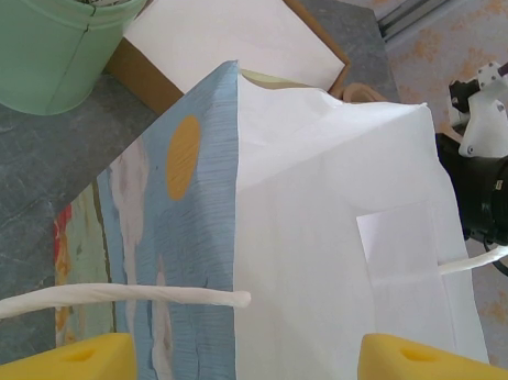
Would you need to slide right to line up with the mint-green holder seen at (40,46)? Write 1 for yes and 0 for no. 0
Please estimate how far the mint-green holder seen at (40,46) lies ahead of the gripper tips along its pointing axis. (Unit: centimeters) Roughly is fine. 22 centimeters along the approach axis.
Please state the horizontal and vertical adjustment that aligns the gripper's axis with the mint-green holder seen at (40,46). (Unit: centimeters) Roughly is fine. The gripper should go 13 centimeters to the left and 4 centimeters up.
